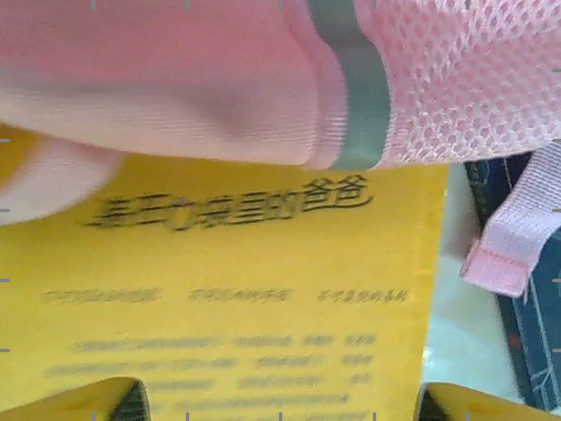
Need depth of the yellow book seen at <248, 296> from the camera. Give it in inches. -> 6.2 inches
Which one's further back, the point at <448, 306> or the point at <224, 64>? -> the point at <448, 306>
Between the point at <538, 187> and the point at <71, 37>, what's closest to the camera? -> the point at <71, 37>
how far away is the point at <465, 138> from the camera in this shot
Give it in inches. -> 4.2 inches
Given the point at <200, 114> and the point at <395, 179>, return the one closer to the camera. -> the point at <200, 114>
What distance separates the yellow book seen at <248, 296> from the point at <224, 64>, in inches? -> 3.5 inches
